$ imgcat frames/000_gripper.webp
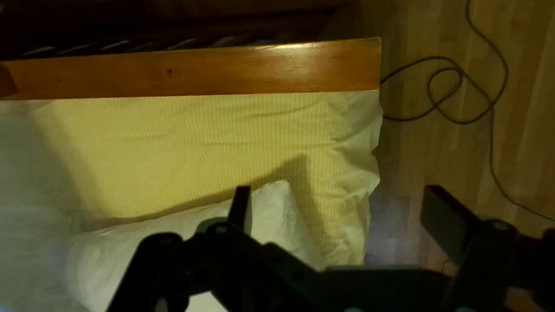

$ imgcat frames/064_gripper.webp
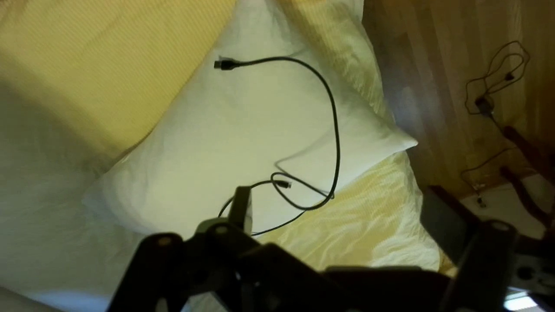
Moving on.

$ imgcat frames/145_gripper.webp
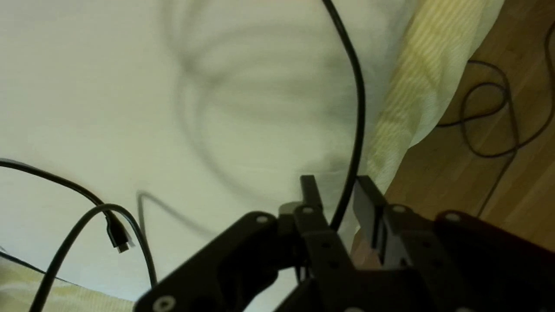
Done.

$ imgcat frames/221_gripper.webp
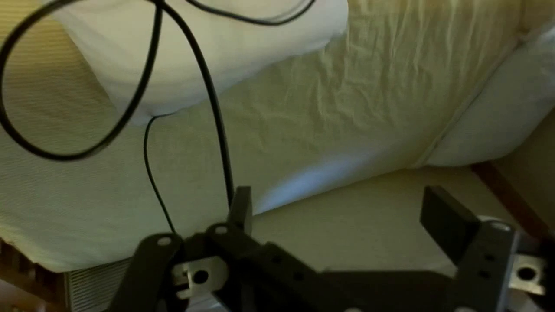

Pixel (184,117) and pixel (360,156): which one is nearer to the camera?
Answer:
pixel (184,117)
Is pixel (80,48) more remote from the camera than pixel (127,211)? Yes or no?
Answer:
No.
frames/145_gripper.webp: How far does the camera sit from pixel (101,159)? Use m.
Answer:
0.269
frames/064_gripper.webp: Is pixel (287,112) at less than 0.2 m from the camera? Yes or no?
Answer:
No.
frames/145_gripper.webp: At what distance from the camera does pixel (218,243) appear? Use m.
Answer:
0.106
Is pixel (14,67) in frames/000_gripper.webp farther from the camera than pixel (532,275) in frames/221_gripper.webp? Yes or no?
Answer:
Yes.
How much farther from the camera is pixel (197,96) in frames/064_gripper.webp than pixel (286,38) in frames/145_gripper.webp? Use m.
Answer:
0.337
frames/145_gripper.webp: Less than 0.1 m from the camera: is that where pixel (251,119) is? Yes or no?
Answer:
No.
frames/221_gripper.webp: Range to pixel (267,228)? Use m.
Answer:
1.297
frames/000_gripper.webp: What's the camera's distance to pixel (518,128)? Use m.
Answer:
1.252
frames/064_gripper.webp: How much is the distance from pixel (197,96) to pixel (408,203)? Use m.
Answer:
0.695
